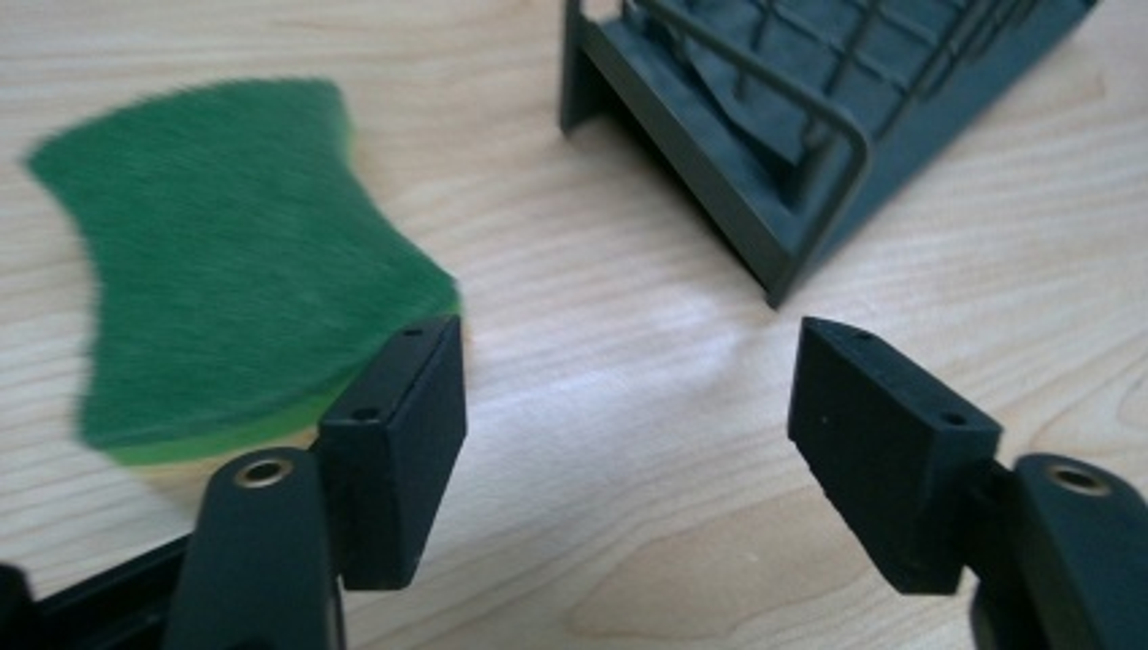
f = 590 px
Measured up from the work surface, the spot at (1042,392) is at 0 millimeters.
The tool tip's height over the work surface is 36 millimeters.
